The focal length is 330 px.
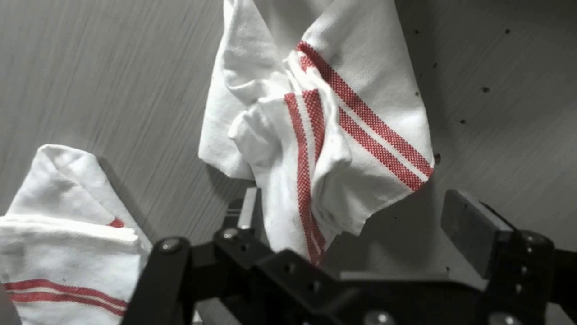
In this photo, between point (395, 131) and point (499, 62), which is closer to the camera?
point (395, 131)

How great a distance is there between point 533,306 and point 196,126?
241 millimetres

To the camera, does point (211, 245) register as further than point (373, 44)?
No

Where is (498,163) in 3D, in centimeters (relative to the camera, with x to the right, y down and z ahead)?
(17.6, 0.0, 27.7)

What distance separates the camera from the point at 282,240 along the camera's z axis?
0.204 meters

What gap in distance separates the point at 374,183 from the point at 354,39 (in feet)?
0.291

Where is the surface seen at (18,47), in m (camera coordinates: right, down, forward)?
(-0.201, -0.086, 0.247)

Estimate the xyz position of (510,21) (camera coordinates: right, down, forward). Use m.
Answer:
(0.158, -0.101, 0.236)

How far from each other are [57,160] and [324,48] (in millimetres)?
227

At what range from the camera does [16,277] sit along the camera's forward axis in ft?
1.007

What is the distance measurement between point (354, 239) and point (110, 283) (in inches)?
8.88

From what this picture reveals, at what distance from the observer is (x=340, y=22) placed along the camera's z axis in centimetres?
19.3

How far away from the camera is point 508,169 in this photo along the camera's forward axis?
0.279 meters

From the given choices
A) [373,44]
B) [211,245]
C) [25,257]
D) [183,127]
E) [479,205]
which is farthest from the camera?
[25,257]

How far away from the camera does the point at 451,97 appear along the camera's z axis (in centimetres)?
25.7

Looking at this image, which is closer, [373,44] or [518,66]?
[373,44]

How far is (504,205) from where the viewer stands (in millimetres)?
292

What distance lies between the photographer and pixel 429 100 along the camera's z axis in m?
0.259

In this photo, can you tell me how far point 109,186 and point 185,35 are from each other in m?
0.143

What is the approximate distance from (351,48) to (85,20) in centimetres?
19.2

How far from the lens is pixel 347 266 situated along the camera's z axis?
0.324m

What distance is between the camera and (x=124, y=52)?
0.247 metres

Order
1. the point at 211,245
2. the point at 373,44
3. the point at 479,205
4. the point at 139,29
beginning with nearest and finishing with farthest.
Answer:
the point at 211,245, the point at 479,205, the point at 373,44, the point at 139,29
